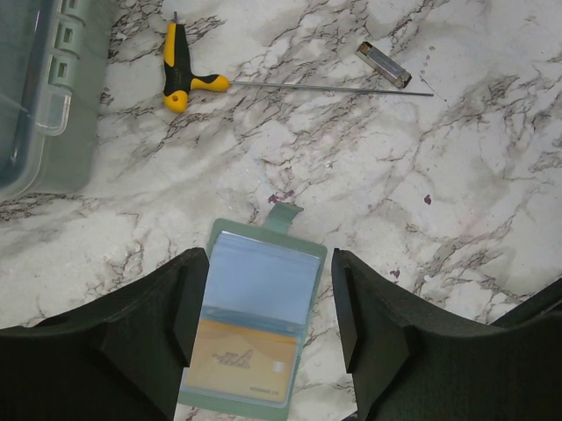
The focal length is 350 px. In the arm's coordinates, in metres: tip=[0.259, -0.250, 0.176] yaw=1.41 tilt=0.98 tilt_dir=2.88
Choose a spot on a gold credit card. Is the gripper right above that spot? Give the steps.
Gold credit card: pixel (241, 361)
Spot straight below the gripper: (249, 253)
Error right in the image ≈ -0.006 m
Error up in the image ≈ -0.091 m
Image right, in the arm's axes = (cos(yaw), sin(yaw)) = (cos(1.41), sin(1.41)) = (0.160, 0.987)
Image up, in the arm's axes = (-sin(yaw), cos(yaw)) = (-0.987, 0.160)
Move = error right × image right + error up × image up = -0.006 × (0.160, 0.987) + (-0.091) × (-0.987, 0.160) = (0.089, -0.020) m
New position = tip + move = (0.259, -0.250) + (0.089, -0.020) = (0.348, -0.270) m
Length of the move = √(0.089² + (-0.020)²) = 0.091 m
Lined up (within 0.02 m)? 0.091 ≥ 0.02, so no
